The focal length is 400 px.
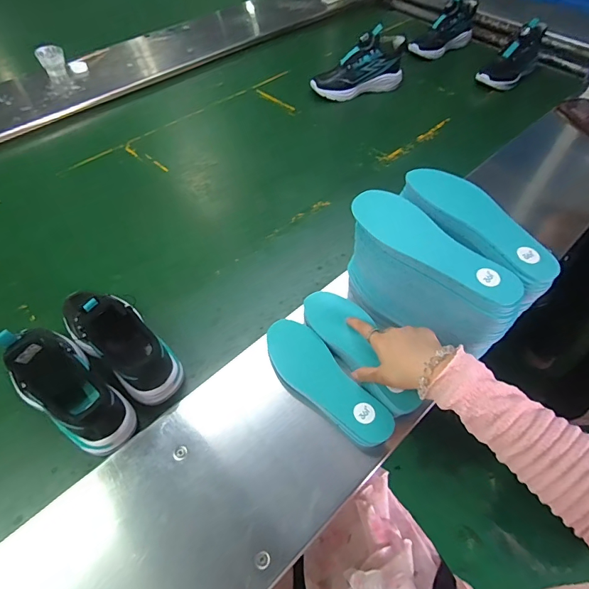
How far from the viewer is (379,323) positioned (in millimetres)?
626

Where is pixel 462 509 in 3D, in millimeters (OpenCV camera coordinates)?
(457, 588, 1074)

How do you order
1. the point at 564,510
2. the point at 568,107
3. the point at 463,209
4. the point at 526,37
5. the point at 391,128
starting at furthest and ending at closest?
1. the point at 391,128
2. the point at 526,37
3. the point at 568,107
4. the point at 463,209
5. the point at 564,510

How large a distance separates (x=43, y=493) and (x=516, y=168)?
1304 mm

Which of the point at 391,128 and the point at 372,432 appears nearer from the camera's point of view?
the point at 372,432

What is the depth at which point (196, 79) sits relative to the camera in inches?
43.04

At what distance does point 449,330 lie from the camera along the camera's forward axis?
20.80 inches

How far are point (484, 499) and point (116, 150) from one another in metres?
1.298

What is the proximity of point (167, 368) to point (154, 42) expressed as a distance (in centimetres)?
106.0

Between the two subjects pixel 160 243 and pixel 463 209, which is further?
pixel 160 243

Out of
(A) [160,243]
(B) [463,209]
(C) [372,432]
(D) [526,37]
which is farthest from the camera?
(D) [526,37]

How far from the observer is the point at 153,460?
1.567ft

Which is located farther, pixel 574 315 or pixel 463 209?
pixel 574 315

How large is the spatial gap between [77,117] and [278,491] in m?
0.961

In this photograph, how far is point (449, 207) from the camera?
0.544 m

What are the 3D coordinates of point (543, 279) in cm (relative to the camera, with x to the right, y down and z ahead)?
(30.0, -1.7, 48.4)

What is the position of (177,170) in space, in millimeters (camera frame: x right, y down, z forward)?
(-254, -266, 859)

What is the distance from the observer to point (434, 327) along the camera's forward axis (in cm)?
54.4

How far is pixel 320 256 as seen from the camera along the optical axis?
0.717m

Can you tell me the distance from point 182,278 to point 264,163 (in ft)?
1.230

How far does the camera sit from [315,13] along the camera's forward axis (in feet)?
4.573

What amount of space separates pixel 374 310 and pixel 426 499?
74.7 cm

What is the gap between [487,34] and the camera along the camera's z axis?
1287 millimetres
